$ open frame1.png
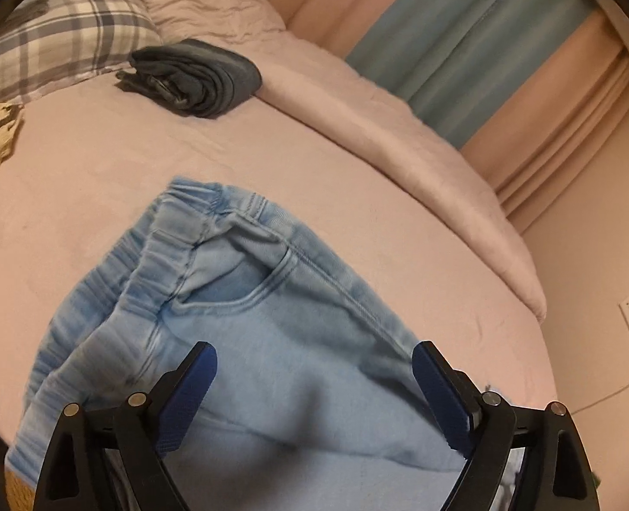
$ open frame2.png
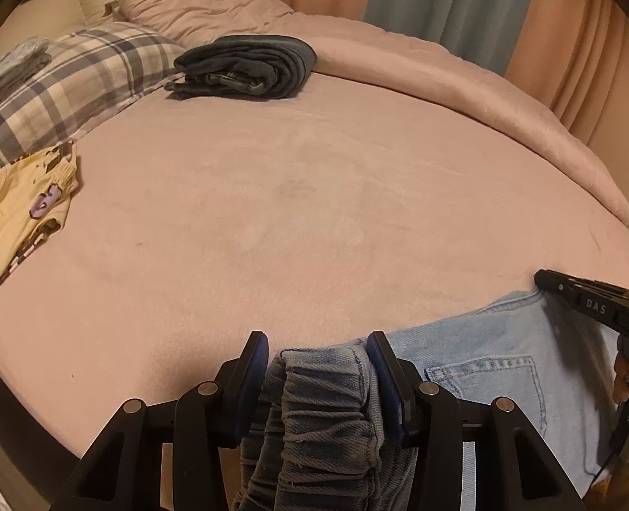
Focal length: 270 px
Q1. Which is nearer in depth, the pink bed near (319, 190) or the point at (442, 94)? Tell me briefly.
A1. It looks like the pink bed near (319, 190) is nearer.

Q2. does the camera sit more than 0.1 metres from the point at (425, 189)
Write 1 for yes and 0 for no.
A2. 1

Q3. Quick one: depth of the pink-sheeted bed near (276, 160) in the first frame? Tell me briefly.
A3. 0.388 metres, roughly.

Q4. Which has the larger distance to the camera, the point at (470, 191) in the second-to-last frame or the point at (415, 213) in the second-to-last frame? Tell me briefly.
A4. It would be the point at (470, 191) in the second-to-last frame.

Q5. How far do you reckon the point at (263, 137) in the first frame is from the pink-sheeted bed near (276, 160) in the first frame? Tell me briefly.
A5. They're about 0.067 metres apart.

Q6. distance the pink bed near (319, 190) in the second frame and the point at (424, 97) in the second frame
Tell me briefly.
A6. About 0.463 metres, straight-line.

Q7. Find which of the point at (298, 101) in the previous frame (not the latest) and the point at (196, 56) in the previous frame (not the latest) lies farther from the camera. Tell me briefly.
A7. The point at (298, 101) in the previous frame (not the latest) is farther.

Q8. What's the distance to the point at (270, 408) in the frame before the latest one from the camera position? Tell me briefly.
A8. Approximately 0.165 metres.

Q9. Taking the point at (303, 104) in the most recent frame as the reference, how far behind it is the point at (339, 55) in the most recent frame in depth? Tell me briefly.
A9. My estimate is 0.100 metres.

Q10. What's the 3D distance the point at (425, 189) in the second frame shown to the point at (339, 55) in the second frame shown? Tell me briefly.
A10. Straight line: 0.419 metres.

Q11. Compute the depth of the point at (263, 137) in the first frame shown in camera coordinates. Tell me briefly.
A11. 0.416 metres or so.

